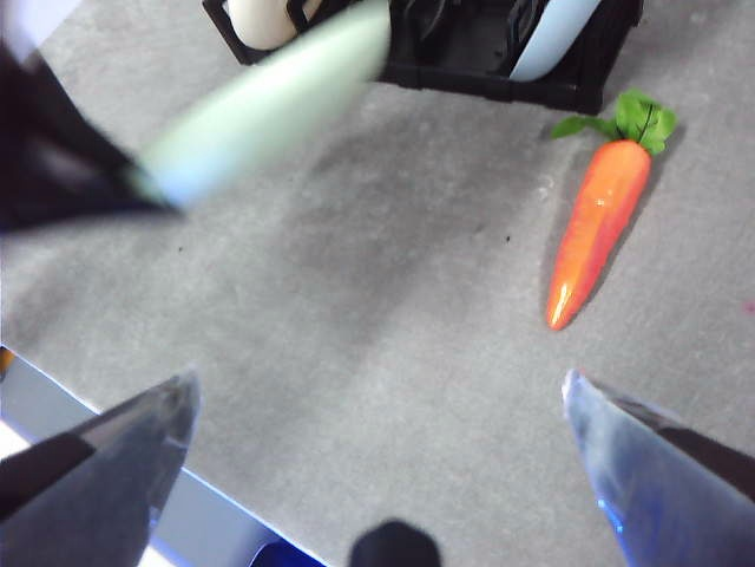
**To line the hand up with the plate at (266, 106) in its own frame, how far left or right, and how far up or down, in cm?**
The gripper should go 5 cm left and 6 cm up.

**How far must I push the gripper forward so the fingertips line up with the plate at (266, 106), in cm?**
11 cm more.

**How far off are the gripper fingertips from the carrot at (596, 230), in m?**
0.27 m.

